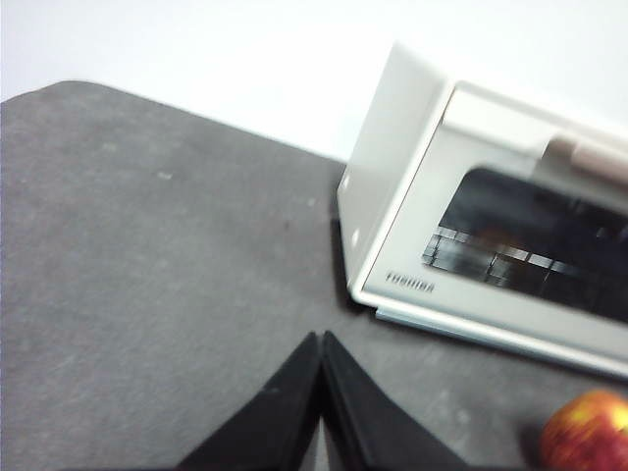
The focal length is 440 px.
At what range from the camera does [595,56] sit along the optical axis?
658mm

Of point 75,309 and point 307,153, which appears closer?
point 75,309

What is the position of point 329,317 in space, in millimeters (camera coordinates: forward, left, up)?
(371, -6, -68)

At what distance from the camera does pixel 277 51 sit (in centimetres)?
65.3

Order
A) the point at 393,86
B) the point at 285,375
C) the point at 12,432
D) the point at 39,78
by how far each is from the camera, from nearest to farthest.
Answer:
the point at 285,375, the point at 12,432, the point at 393,86, the point at 39,78

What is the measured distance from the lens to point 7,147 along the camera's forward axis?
1.415 feet

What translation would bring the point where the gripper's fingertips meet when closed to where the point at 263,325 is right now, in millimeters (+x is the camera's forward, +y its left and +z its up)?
(213, 45, -38)

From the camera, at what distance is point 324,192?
0.61 m

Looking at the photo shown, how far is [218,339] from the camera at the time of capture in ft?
1.01

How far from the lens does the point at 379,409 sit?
3.12 inches

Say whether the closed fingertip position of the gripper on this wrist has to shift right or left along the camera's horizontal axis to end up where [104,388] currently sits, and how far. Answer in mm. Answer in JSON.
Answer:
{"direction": "left", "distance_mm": 121}

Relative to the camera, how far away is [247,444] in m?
0.07

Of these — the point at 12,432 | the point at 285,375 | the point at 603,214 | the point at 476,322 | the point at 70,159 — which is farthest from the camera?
the point at 70,159

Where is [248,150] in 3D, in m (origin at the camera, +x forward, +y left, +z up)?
(0.647, 0.106, 0.124)

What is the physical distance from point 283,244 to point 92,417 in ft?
0.81

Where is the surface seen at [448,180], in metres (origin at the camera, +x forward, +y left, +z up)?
(0.310, -0.088, 0.039)

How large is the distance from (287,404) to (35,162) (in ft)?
1.46

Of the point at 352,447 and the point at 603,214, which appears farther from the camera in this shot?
the point at 603,214

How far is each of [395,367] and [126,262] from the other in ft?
0.73

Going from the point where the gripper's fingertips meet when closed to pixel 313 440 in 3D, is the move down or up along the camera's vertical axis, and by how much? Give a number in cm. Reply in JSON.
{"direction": "down", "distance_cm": 1.8}

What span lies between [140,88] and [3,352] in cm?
52.3

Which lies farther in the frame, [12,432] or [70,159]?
[70,159]

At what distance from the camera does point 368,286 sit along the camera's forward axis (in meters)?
0.35

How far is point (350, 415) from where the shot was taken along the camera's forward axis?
7.8 cm

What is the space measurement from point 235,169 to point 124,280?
275 mm

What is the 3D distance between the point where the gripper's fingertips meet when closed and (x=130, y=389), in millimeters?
179
